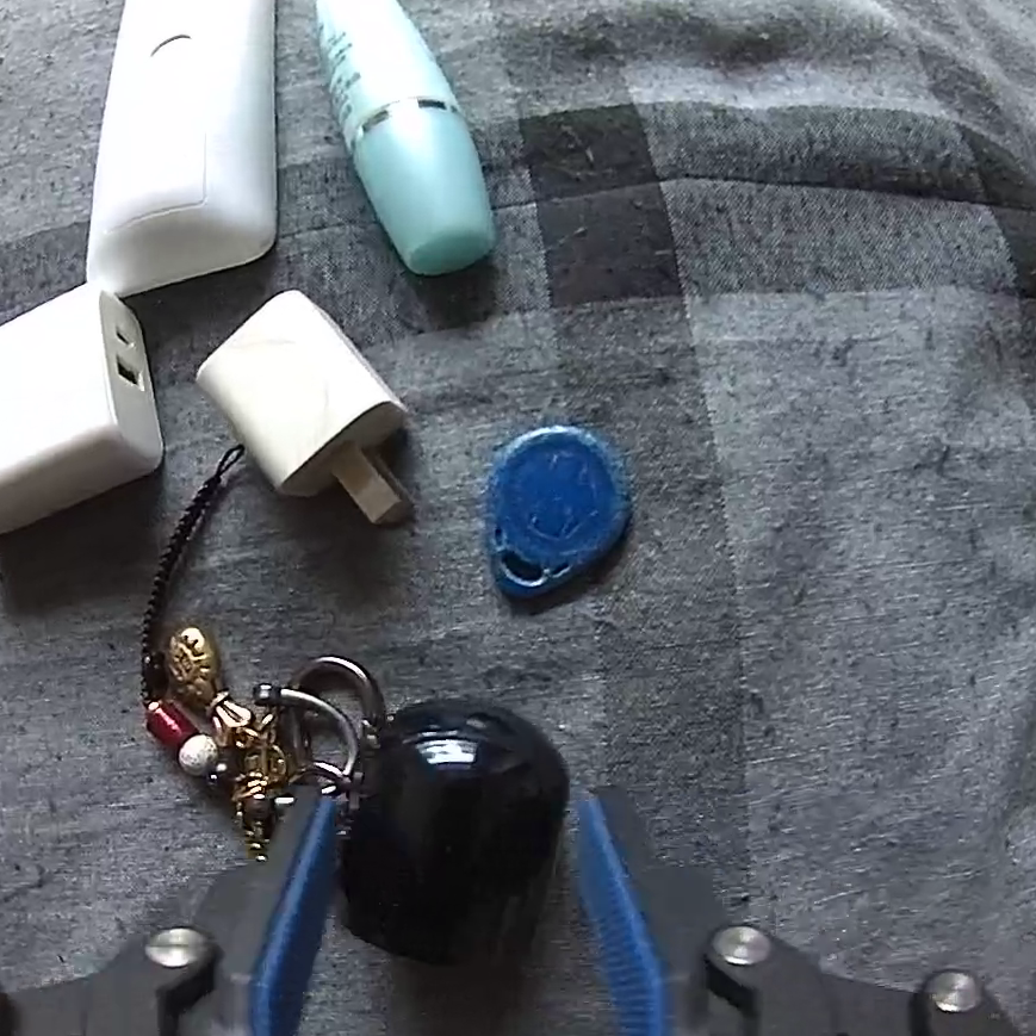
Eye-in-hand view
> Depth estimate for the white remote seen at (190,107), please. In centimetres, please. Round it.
13 centimetres
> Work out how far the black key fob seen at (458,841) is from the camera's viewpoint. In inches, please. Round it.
5 inches
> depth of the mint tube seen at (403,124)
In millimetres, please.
123 millimetres
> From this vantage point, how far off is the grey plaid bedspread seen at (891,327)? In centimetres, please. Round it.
13 centimetres
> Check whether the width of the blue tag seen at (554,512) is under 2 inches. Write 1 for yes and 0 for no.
1
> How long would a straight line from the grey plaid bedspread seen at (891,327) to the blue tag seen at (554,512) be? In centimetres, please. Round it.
9 centimetres
